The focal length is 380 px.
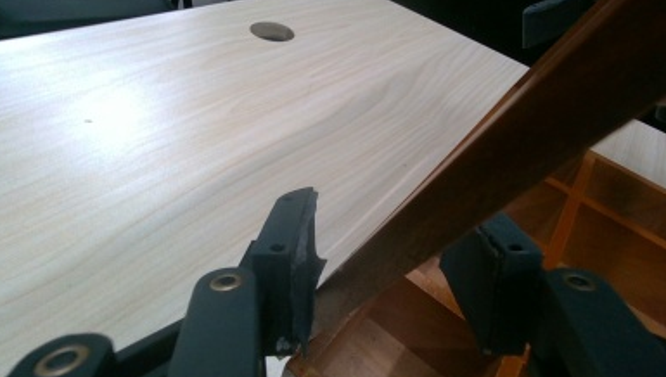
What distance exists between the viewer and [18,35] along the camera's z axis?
2.549 ft

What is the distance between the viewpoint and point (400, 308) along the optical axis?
7.12 inches

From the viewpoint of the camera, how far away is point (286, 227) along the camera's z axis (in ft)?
0.273

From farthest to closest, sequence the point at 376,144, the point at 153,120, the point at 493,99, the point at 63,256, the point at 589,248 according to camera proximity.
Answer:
the point at 493,99 > the point at 376,144 > the point at 153,120 > the point at 589,248 > the point at 63,256

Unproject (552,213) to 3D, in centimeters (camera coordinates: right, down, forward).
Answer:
(14.2, 1.6, 23.8)

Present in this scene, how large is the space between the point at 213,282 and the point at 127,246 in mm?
168

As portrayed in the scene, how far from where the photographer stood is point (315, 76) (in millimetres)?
377

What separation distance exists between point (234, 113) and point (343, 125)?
9.1 cm

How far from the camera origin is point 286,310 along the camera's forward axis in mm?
75

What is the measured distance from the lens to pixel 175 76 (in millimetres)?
331

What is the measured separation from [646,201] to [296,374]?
27.3 centimetres

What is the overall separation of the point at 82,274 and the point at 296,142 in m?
0.165

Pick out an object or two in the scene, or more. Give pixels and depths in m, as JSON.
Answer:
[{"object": "lid", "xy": [564, 109], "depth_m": 0.039}]

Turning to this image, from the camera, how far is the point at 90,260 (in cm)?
19.9

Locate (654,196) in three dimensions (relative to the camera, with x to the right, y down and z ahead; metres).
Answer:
(0.227, 0.005, 0.255)

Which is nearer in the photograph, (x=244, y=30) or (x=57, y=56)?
(x=57, y=56)

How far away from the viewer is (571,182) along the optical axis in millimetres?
241

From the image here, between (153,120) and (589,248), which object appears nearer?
(589,248)
